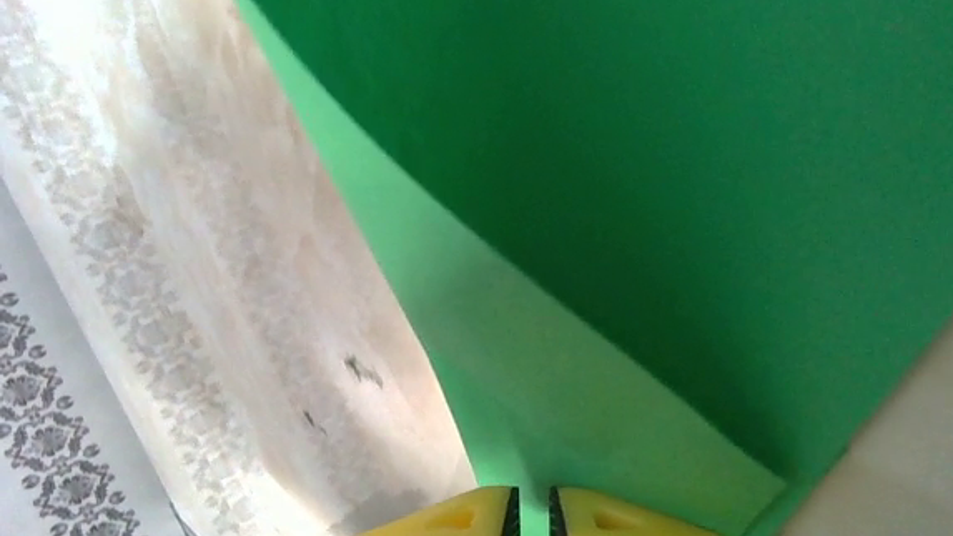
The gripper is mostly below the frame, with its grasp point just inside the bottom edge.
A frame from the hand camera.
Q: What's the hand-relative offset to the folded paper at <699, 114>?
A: right 1.3 centimetres / up 6.1 centimetres / back 1.5 centimetres
